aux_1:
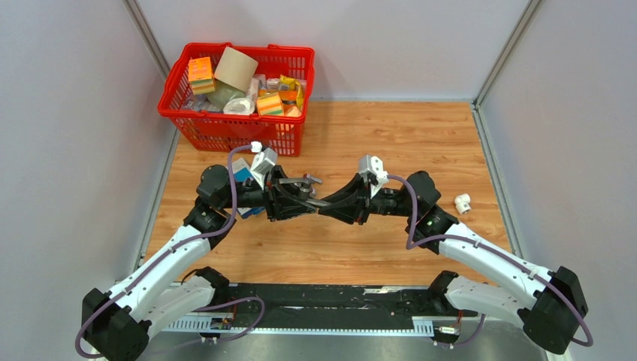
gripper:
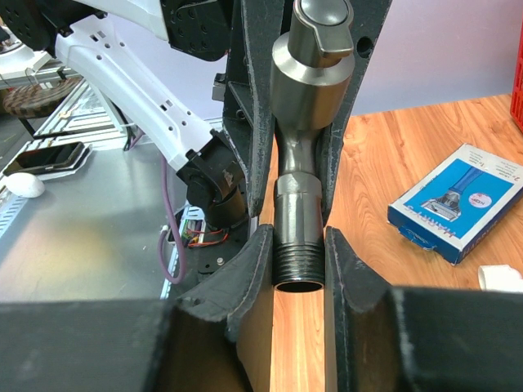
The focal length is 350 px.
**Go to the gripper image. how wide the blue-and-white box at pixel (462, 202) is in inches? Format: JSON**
{"estimate_in": 5}

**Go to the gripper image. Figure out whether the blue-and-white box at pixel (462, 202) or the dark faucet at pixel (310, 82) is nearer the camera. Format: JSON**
{"estimate": "dark faucet"}

